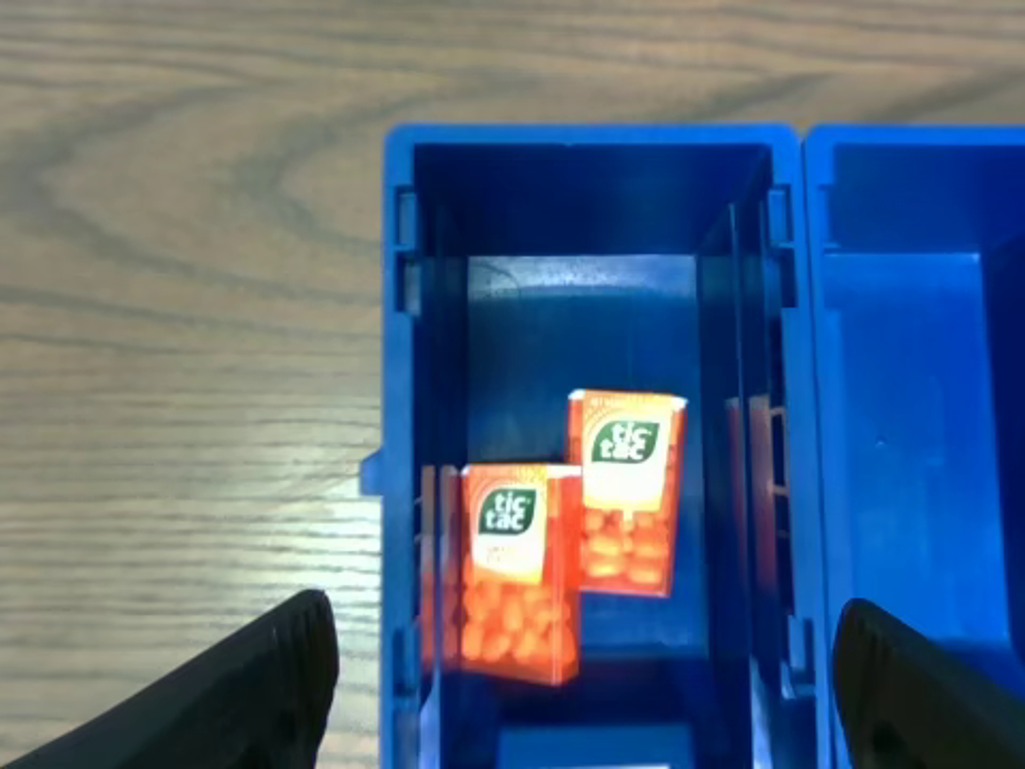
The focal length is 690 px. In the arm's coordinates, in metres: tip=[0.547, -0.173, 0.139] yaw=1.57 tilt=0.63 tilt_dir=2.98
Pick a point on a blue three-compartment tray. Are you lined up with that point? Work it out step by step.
Blue three-compartment tray: pixel (942, 310)
Spot straight below the gripper: (550, 564)
Gap right in the image ≈ 0.135 m
Gap up in the image ≈ 0.086 m
Image right, in the arm's axes = (cos(yaw), sin(yaw)) = (cos(1.57), sin(1.57)) = (0.001, 1.000)
Image up, in the arm's axes = (-sin(yaw), cos(yaw)) = (-1.000, 0.001)
Move = gap right × image right + gap up × image up = 0.135 × (0.001, 1.000) + 0.086 × (-1.000, 0.001) = (-0.086, 0.135) m
Goal = tip + move = (0.547, -0.173) + (-0.086, 0.135) = (0.461, -0.038) m
Length of the move = √((-0.086)² + 0.135²) = 0.160 m
Lined up (within 0.02 m)? 0.160 ≥ 0.02, so no
